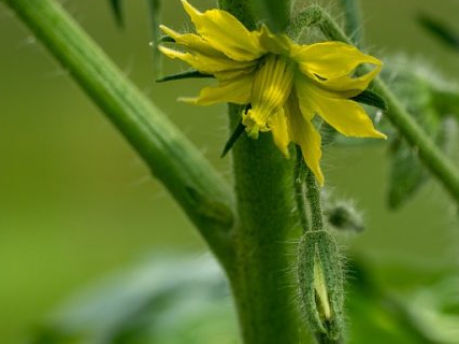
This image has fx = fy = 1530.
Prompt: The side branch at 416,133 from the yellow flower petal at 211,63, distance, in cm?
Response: around 4 centimeters

